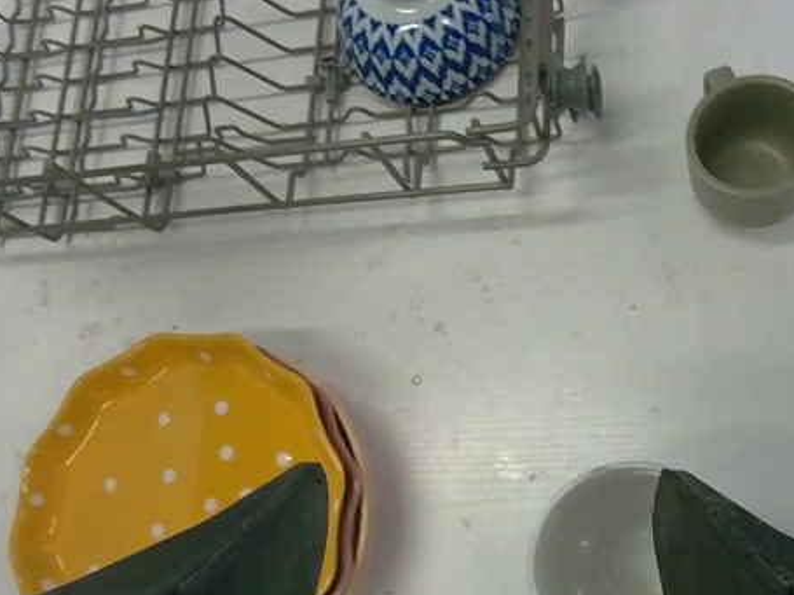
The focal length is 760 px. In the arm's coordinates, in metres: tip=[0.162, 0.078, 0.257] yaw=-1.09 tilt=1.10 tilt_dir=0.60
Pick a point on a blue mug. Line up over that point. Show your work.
Blue mug: pixel (592, 557)
Spot straight below the gripper: (587, 516)
Error right in the image ≈ 0.000 m
Error up in the image ≈ -0.018 m
Image right, in the arm's axes = (cos(yaw), sin(yaw)) = (cos(-1.09), sin(-1.09)) = (0.462, -0.887)
Image up, in the arm's axes = (-sin(yaw), cos(yaw)) = (0.887, 0.462)
Move = error right · image right + error up · image up = 0.000 · (0.462, -0.887) + (-0.018) · (0.887, 0.462) = (-0.016, -0.008) m
Goal = tip + move = (0.162, 0.078) + (-0.016, -0.008) = (0.146, 0.070) m
Distance to move = √((-0.016)² + (-0.008)²) = 0.018 m
Lined up already (within 0.02 m)? 0.018 < 0.02, so yes
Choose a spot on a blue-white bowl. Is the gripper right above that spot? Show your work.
Blue-white bowl: pixel (428, 20)
Spot straight below the gripper: (587, 516)
Error right in the image ≈ -0.089 m
Error up in the image ≈ 0.281 m
Image right, in the arm's axes = (cos(yaw), sin(yaw)) = (cos(-1.09), sin(-1.09)) = (0.462, -0.887)
Image up, in the arm's axes = (-sin(yaw), cos(yaw)) = (0.887, 0.462)
Move = error right · image right + error up · image up = -0.089 · (0.462, -0.887) + 0.281 · (0.887, 0.462) = (0.208, 0.209) m
Goal = tip + move = (0.162, 0.078) + (0.208, 0.209) = (0.370, 0.287) m
Distance to move = √(0.208² + 0.209²) = 0.295 m
Lined up (within 0.02 m)? 0.295 ≥ 0.02, so no
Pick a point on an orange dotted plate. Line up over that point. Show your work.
Orange dotted plate: pixel (185, 421)
Spot straight below the gripper: (587, 516)
Error right in the image ≈ -0.223 m
Error up in the image ≈ 0.053 m
Image right, in the arm's axes = (cos(yaw), sin(yaw)) = (cos(-1.09), sin(-1.09)) = (0.462, -0.887)
Image up, in the arm's axes = (-sin(yaw), cos(yaw)) = (0.887, 0.462)
Move = error right · image right + error up · image up = -0.223 · (0.462, -0.887) + 0.053 · (0.887, 0.462) = (-0.056, 0.222) m
Goal = tip + move = (0.162, 0.078) + (-0.056, 0.222) = (0.106, 0.300) m
Distance to move = √((-0.056)² + 0.222²) = 0.229 m
Lined up already (within 0.02 m)? 0.229 ≥ 0.02, so no
